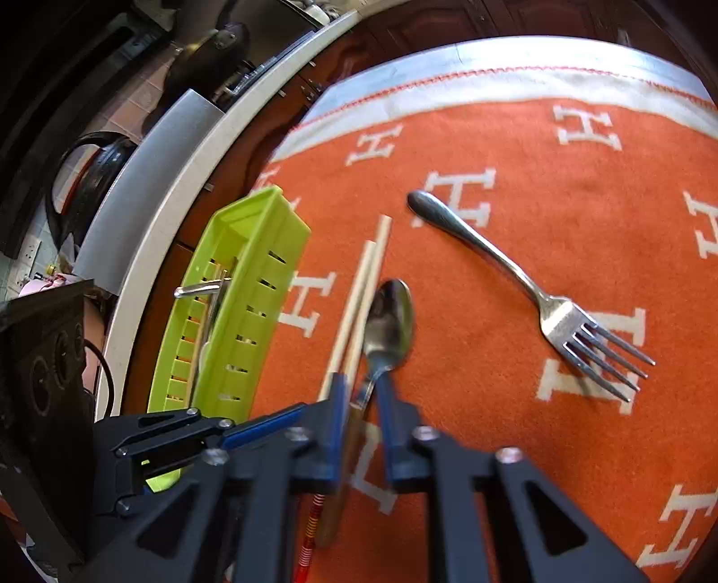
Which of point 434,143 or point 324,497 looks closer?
point 324,497

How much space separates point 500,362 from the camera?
0.338ft

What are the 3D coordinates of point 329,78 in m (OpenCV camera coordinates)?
(-0.068, -0.518, 0.452)

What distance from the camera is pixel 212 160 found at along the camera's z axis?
31.1cm

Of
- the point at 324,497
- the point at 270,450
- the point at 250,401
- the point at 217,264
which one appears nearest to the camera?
the point at 270,450

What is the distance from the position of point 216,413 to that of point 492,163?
0.235 metres

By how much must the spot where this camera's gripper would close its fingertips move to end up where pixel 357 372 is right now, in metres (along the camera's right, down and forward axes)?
(-0.002, -0.004, 0.011)

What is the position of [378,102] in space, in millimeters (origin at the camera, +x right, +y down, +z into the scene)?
(20, -230, 242)

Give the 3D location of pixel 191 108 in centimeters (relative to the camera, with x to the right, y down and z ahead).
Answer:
(-27.9, -33.3, 29.8)

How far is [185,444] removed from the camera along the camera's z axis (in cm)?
10.5

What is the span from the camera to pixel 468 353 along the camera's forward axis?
0.112 m

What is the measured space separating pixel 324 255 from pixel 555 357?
0.510 feet

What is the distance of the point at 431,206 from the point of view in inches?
5.82

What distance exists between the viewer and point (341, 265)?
0.575 feet

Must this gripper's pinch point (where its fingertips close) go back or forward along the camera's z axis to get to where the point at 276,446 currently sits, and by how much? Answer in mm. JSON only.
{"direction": "back", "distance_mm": 58}

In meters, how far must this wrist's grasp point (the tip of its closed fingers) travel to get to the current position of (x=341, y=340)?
0.032

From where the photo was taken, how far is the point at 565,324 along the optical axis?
9.0 cm

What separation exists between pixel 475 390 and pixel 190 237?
1.294 ft

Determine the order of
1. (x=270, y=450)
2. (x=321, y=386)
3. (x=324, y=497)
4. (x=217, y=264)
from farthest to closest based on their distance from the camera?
(x=217, y=264), (x=321, y=386), (x=324, y=497), (x=270, y=450)

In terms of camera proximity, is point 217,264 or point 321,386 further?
point 217,264

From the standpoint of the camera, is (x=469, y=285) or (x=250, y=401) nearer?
(x=469, y=285)

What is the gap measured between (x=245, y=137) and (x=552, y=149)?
42.9 centimetres

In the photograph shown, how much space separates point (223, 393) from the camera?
0.158m

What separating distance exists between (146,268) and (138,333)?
9.2 cm

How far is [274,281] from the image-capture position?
187mm

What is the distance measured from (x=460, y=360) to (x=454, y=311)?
0.023 metres

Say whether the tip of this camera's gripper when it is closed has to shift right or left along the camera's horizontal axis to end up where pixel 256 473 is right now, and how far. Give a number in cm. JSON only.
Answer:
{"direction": "left", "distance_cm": 2.9}
